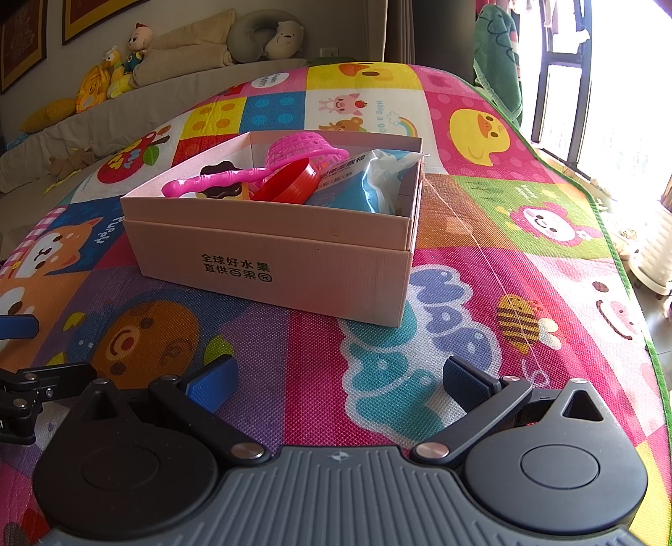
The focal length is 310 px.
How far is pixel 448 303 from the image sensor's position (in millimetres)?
190

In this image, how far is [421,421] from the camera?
0.129 meters

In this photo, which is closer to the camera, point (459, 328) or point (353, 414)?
point (353, 414)

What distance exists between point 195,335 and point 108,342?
6.6 centimetres

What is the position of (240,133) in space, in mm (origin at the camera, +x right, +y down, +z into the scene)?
(-149, -226, 410)

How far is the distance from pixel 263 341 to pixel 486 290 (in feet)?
0.489

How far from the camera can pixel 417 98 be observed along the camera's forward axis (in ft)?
1.442

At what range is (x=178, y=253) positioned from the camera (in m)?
0.184

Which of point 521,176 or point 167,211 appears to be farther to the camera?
point 521,176

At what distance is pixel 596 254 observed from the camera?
0.259m

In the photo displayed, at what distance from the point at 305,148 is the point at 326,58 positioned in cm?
99.2

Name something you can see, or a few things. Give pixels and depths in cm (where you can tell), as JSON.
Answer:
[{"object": "thin pale thread", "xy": [475, 243]}, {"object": "bright cartoon-print play mat", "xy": [483, 218], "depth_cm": 29.4}]

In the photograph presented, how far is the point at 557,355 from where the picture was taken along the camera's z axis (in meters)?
0.152

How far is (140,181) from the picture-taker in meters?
0.376

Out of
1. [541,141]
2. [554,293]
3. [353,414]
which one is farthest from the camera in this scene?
[541,141]

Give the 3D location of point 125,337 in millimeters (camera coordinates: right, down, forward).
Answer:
(-138, 33, 165)

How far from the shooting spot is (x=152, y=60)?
2.898ft

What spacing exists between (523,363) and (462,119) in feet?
1.441
